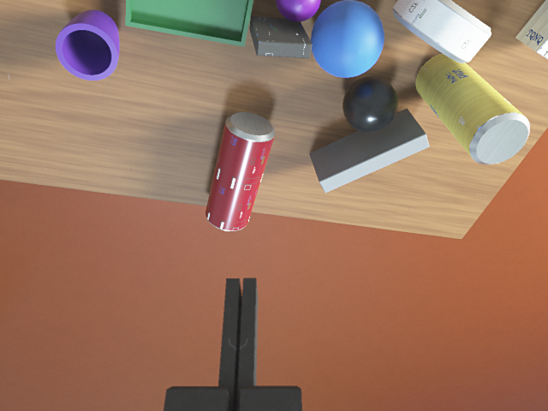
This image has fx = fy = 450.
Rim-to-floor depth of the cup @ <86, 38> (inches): 2
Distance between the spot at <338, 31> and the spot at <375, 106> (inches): 4
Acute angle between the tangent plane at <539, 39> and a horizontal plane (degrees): 89
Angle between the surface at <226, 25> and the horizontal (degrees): 0
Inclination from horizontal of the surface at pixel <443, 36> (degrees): 20
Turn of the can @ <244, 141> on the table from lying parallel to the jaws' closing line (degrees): 74
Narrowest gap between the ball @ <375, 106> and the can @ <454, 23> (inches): 2
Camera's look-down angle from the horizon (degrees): 48
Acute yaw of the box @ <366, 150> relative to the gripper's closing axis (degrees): 24
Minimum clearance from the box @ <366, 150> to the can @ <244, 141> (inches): 2
